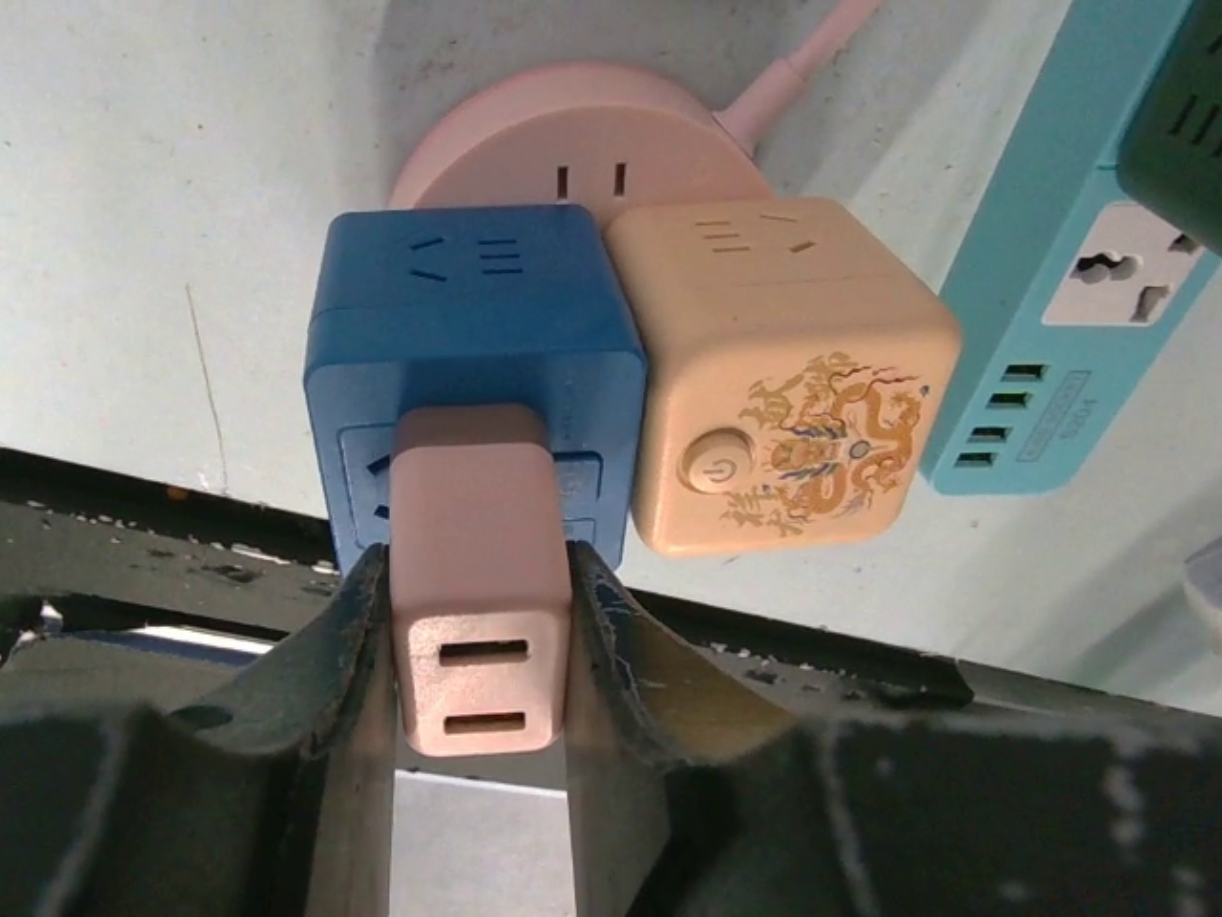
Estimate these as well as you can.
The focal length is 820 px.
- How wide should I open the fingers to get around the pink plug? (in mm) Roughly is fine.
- Roughly 24 mm
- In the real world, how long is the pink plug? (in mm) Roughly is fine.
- Roughly 53 mm
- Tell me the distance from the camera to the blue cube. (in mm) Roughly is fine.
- Roughly 139 mm
